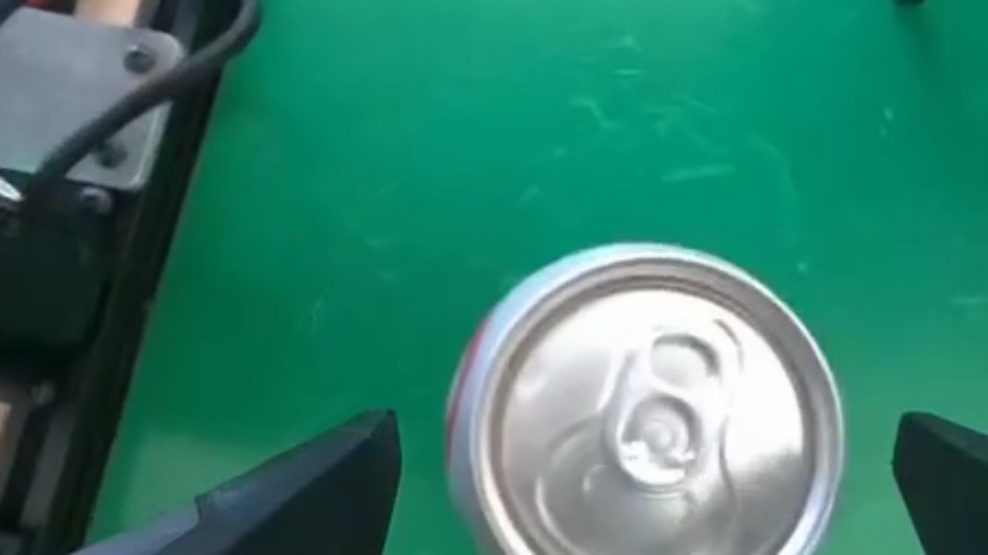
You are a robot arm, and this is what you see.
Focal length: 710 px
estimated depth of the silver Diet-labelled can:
11.0 centimetres
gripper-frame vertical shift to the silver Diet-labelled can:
Up by 0.5 centimetres
